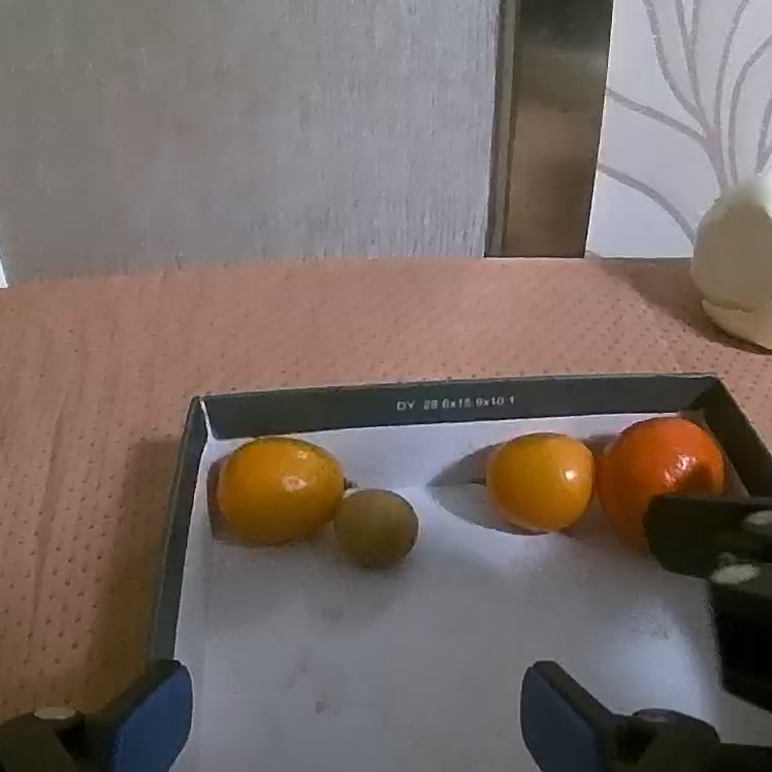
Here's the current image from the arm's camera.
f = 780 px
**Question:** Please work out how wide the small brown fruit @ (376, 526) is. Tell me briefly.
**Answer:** Looks like 2.5 cm.

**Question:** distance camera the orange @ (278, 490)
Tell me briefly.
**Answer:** Estimated at 22.3 cm.

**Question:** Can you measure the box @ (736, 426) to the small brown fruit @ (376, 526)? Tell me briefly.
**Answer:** About 11.8 cm apart.

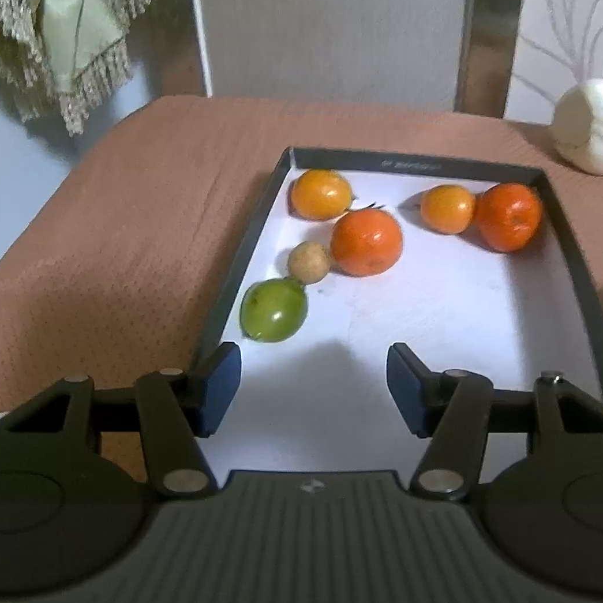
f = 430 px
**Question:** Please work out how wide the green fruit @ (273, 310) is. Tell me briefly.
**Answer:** Looks like 3.2 cm.

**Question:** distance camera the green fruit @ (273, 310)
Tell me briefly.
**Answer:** Estimated at 19.7 cm.

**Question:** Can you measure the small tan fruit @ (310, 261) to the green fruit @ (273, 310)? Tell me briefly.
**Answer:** About 4.1 cm apart.

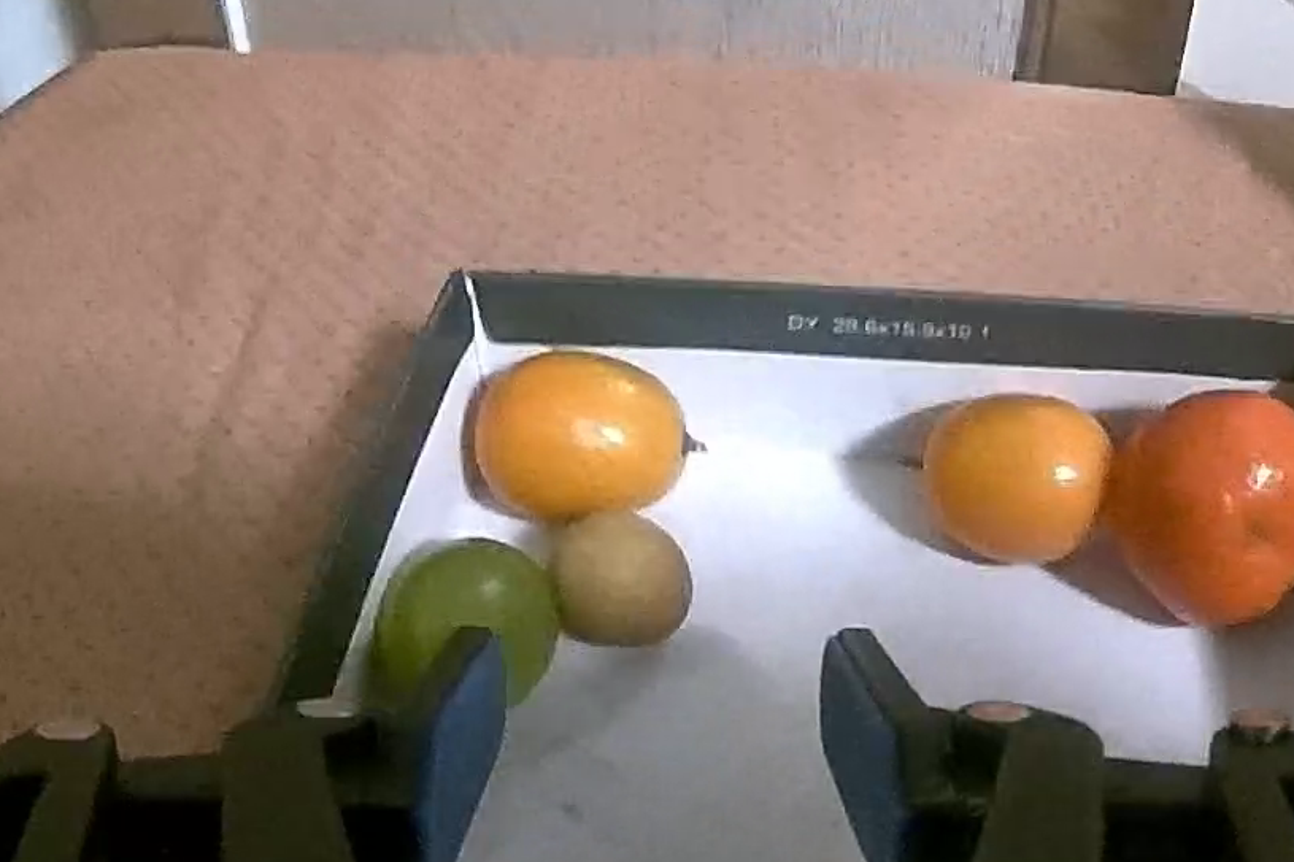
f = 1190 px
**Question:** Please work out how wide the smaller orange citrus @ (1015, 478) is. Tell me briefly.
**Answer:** Looks like 3.3 cm.

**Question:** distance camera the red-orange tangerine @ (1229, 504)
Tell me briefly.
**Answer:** Estimated at 17.8 cm.

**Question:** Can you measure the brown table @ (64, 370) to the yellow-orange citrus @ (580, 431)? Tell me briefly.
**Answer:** About 14.4 cm apart.

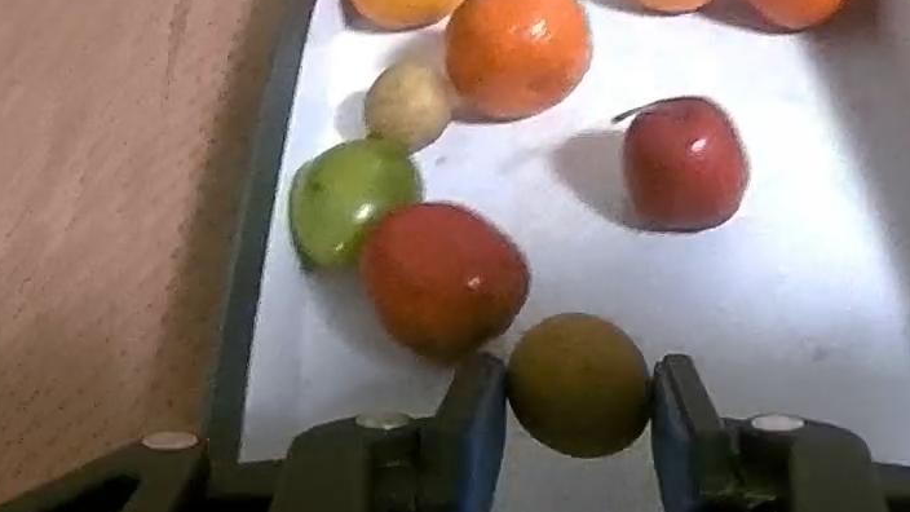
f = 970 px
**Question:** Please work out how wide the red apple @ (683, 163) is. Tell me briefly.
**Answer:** Looks like 2.9 cm.

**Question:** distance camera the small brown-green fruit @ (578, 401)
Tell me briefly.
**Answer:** Estimated at 14.3 cm.

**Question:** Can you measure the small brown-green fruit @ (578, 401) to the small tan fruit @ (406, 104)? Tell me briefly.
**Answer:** About 12.3 cm apart.

